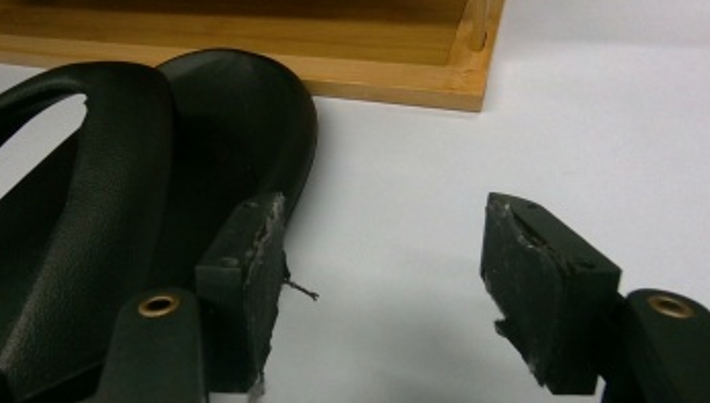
(1) What is the distance between the camera and the white-covered worktop at (627, 107)? A rough figure will do.
Solution: 8 inches
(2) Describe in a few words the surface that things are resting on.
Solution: A plain white surface
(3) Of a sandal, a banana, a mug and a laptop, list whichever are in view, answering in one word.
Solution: Sandal
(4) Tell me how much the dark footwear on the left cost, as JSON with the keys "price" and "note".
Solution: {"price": null, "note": "The price can't be told from the photo."}
(5) Can you tell how far the surface at (502, 361) is from the camera? A rough figure will do.
Solution: 5 inches
(6) Camera distance of the surface at (582, 123)? A rough figure will do.
Solution: 7 inches
